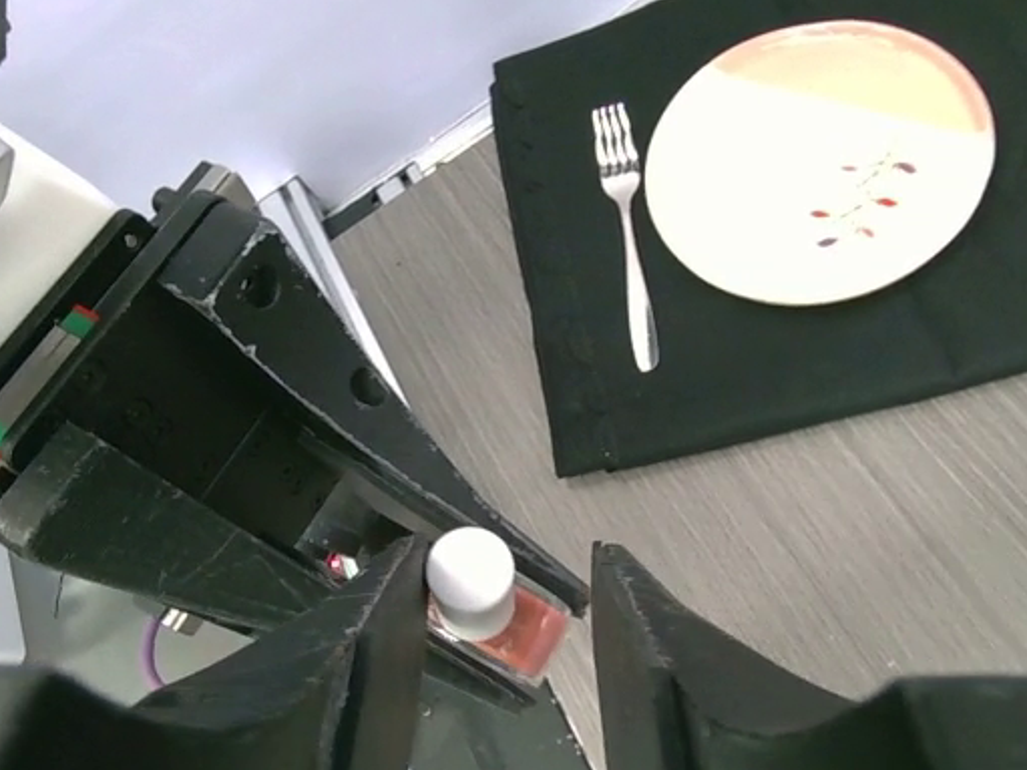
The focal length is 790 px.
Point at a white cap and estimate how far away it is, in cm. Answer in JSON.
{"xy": [469, 561], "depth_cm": 13.9}
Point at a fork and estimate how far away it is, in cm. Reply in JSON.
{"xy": [611, 129], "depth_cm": 55.5}
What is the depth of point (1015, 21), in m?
0.490
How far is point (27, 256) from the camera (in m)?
0.131
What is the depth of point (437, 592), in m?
0.140
